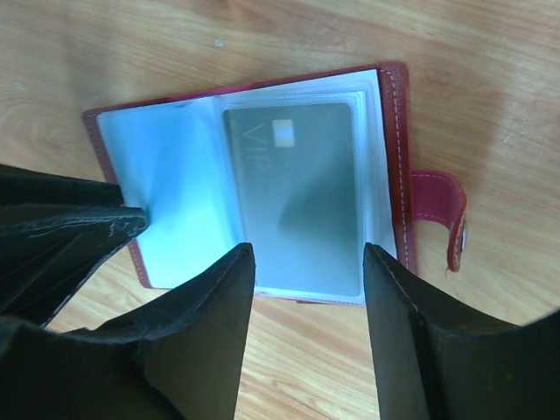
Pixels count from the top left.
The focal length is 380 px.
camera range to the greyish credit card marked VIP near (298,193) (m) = 0.158
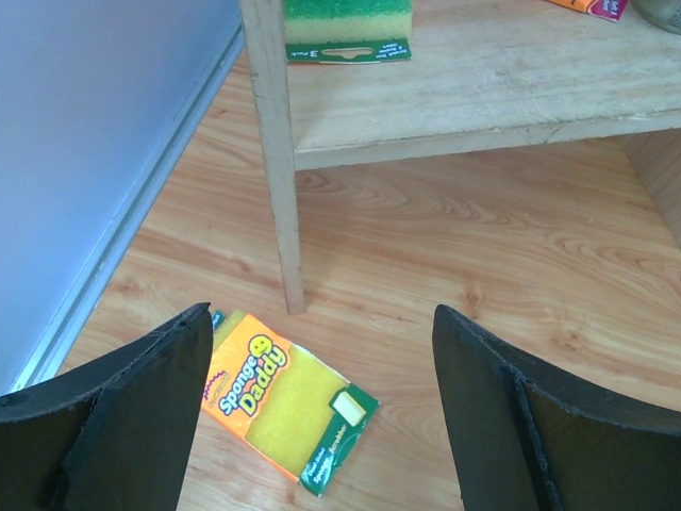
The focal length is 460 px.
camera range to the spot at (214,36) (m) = 0.597
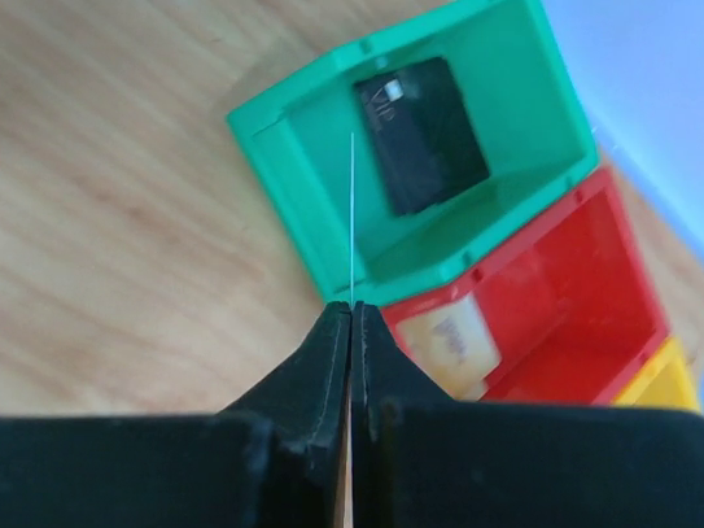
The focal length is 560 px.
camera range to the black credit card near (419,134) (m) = 0.355
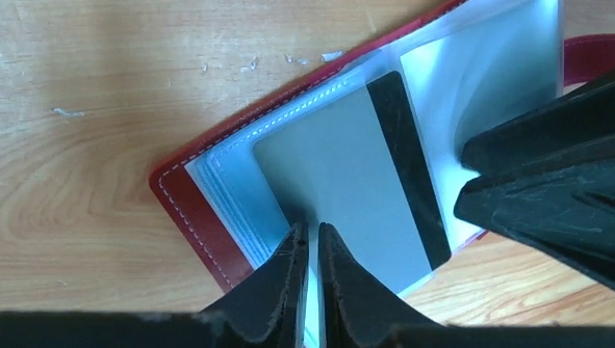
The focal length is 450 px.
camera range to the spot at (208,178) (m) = 0.138
